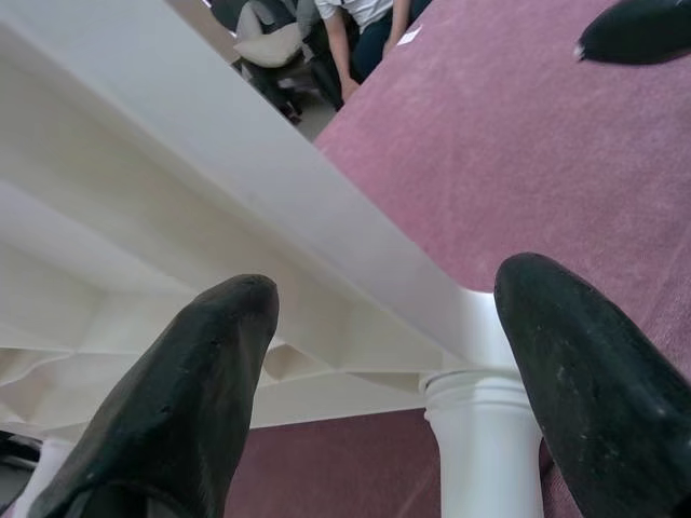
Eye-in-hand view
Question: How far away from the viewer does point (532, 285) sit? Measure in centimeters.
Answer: 8.3 cm

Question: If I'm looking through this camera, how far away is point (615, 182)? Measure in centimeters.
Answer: 27.5 cm

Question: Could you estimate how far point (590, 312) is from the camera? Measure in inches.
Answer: 2.7 in

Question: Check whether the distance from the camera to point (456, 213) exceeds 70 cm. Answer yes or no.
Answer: No

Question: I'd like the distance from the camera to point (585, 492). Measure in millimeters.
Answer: 67 mm

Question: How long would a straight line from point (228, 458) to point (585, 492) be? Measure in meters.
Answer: 0.055 m

